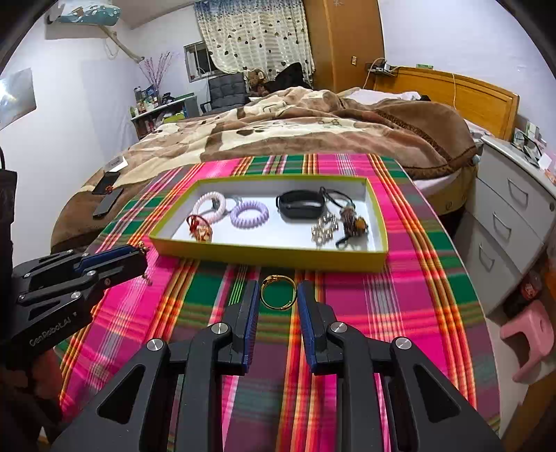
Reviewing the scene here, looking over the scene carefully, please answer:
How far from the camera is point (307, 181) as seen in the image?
31.6cm

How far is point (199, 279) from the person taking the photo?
227mm

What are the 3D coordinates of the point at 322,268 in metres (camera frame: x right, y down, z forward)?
(0.047, 0.036, 0.213)

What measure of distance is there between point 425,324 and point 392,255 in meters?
0.09

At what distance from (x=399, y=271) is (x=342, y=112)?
1.11 m

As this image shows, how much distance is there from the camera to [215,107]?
2.16 meters

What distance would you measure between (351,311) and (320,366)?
12.7cm

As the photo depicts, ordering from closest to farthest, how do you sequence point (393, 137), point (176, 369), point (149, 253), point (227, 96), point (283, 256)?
1. point (176, 369)
2. point (283, 256)
3. point (149, 253)
4. point (393, 137)
5. point (227, 96)

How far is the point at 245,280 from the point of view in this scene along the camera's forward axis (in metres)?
0.22

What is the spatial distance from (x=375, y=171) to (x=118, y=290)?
470 millimetres

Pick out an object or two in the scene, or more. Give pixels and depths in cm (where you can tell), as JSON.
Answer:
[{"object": "plaid cloth", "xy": [400, 296], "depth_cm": 17.9}, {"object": "tray", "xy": [264, 256], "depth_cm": 21.6}, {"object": "gold bangle", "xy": [278, 292]}, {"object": "lilac coil tie", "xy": [249, 214]}, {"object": "brown blanket", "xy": [295, 122], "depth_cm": 92.5}, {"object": "black band", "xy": [301, 205]}]

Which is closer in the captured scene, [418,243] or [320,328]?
[320,328]

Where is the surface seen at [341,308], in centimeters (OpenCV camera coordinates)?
(5.9, 6.9, 18.2)

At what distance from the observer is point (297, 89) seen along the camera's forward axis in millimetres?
1269

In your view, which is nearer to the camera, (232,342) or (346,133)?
(232,342)

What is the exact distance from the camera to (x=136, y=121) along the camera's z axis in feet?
6.21

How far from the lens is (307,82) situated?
213.7 centimetres

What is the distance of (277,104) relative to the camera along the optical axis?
120.7 centimetres
